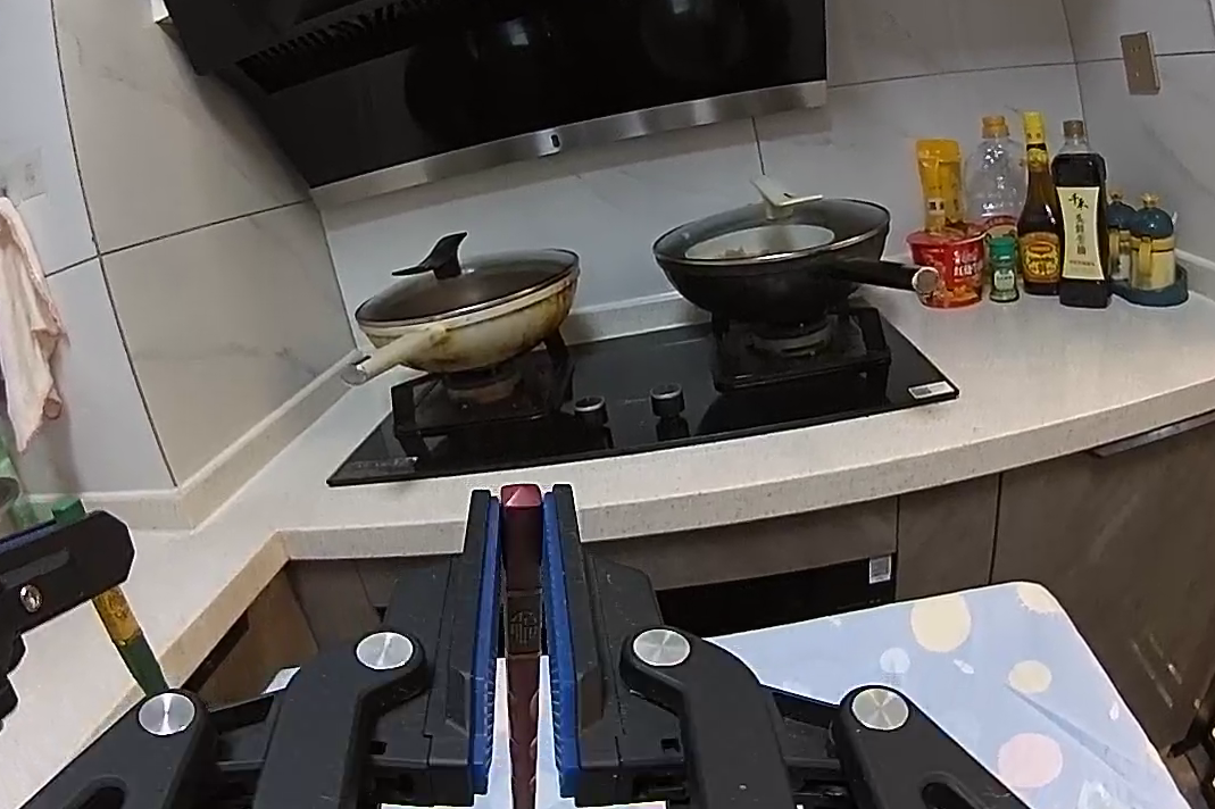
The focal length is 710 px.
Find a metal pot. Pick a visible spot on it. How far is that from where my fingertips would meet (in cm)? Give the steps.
Where the fingertips would meet: at (529, 532), depth ≈ 12.9 cm
Metal pot: at (452, 316), depth ≈ 85.9 cm
Forward = object depth - fingertip depth = 85.9 - 12.9 = 73.0 cm
Right of the fingertips ≈ -8.8 cm
Down from the fingertips ≈ -6.3 cm
Total distance = √(forward² + right² + down²) = √(73.0² + (-8.8)² + (-6.3)²) = 73.8 cm
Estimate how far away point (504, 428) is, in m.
0.897
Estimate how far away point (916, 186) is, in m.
1.053
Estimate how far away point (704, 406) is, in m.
0.818
